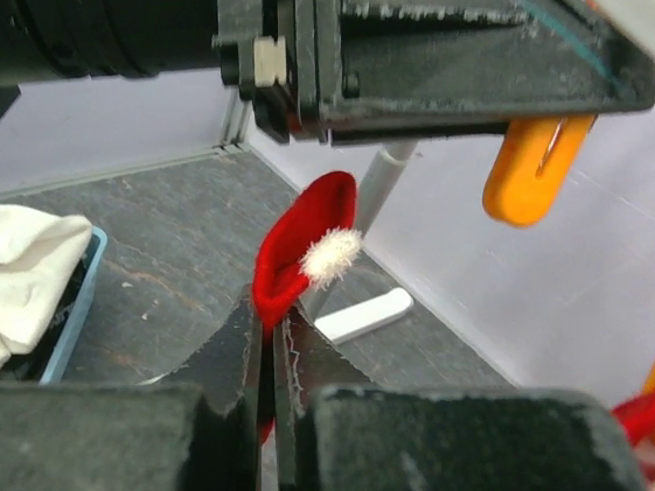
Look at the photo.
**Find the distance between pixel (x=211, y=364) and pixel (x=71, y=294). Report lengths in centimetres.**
37.9 centimetres

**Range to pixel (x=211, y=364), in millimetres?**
85 millimetres

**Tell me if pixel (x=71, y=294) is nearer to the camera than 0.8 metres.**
yes

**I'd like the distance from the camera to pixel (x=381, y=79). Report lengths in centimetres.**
12.2 centimetres

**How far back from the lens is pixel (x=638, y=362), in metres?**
0.553 metres

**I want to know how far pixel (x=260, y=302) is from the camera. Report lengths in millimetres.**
116 millimetres

